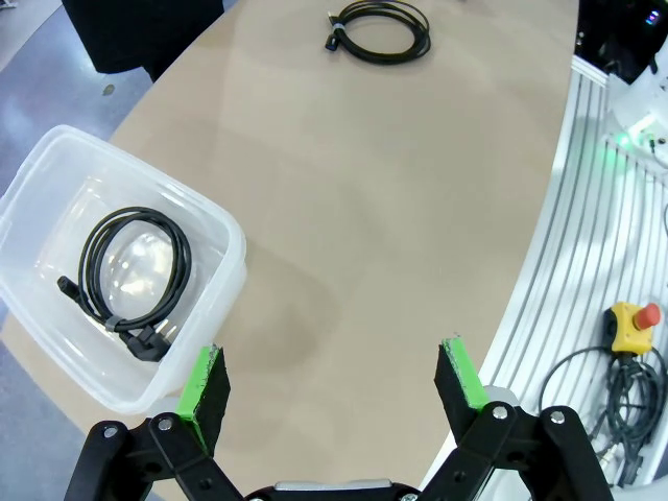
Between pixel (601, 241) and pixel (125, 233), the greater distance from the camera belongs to pixel (601, 241).
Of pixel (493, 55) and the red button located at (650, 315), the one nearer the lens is the red button located at (650, 315).
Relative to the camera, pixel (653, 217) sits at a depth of 23.3 in.
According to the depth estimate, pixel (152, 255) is 16.9 in from the camera.
